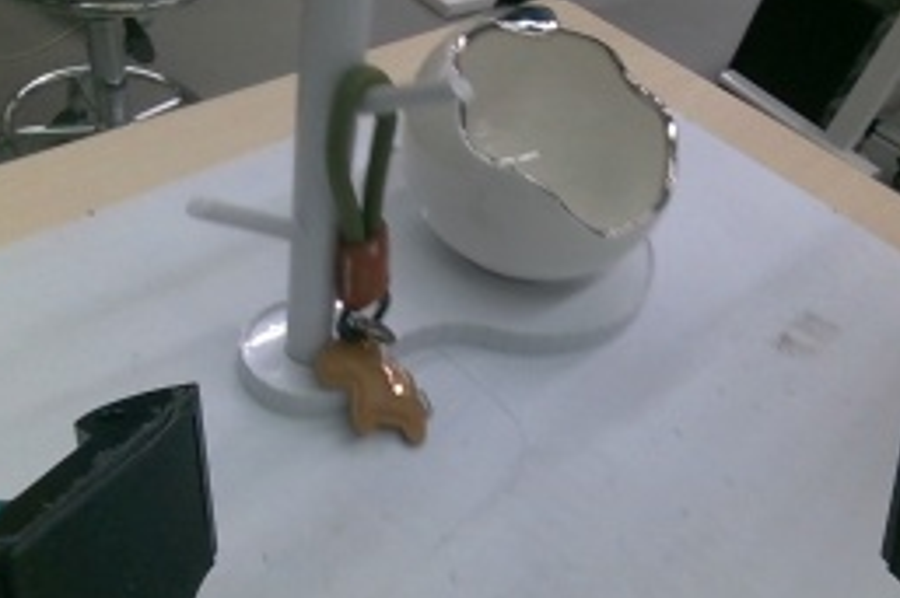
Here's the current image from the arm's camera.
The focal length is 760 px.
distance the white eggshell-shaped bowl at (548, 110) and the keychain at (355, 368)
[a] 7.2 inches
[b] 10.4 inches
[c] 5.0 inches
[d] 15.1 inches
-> [a] 7.2 inches
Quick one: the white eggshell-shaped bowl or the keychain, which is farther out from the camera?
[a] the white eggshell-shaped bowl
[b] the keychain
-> [a] the white eggshell-shaped bowl
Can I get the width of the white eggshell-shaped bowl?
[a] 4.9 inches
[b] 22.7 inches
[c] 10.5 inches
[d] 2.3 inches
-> [a] 4.9 inches
